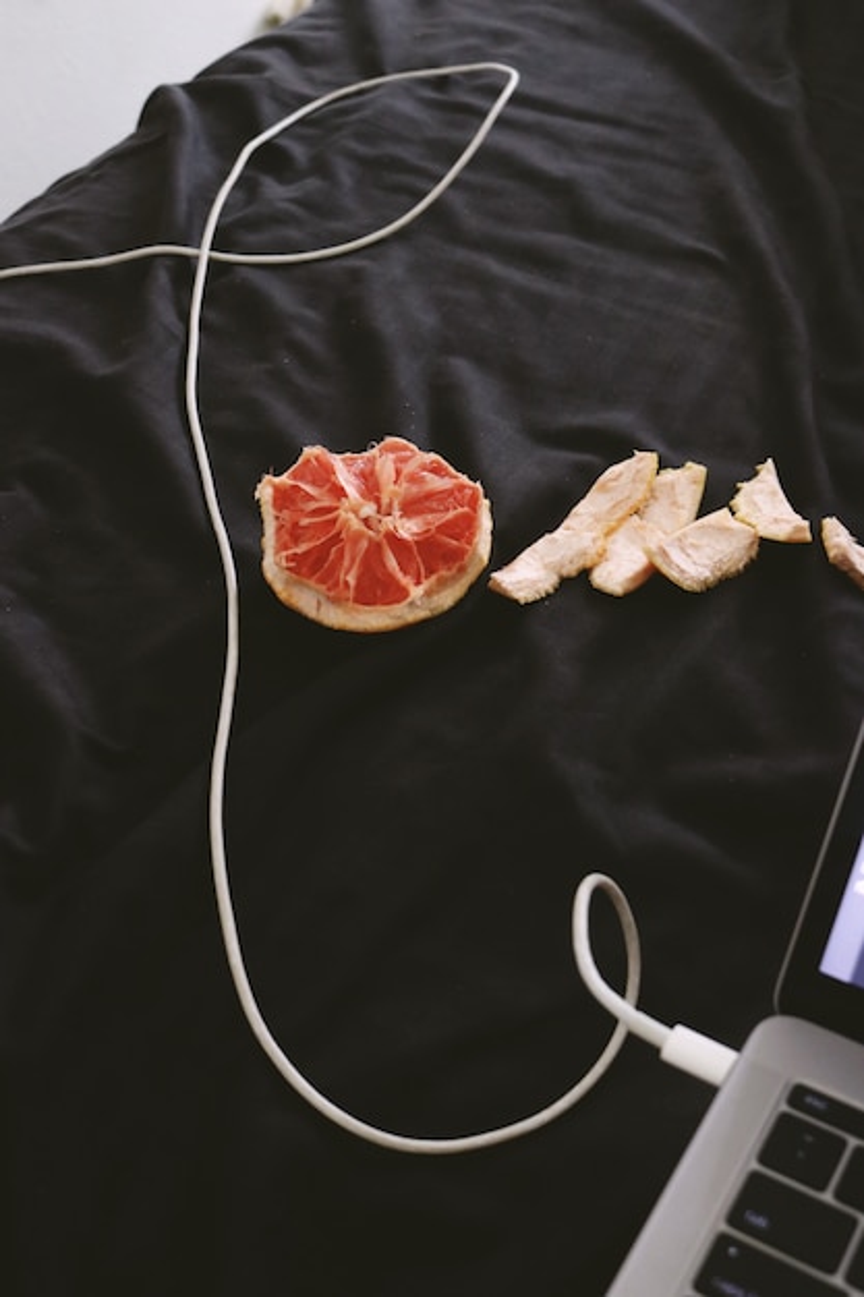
From where the picture was taken, the grapefruit half is about 897 mm away.
Along the camera's viewing axis, the spot at (x=610, y=898) is 803 mm out.
The spot at (x=268, y=274) has a depth from the camera of 1047 mm.
The direct distance between the grapefruit half at pixel (x=371, y=535) and the spot at (x=628, y=962) works out to 233 mm.
The range from the camera to the spot at (x=628, y=962) is 786 mm.
From the lens, the spot at (x=270, y=444) is about 964 mm away.
The vector from the spot at (x=270, y=444) to the spot at (x=610, y=898) has a length of 298 mm.
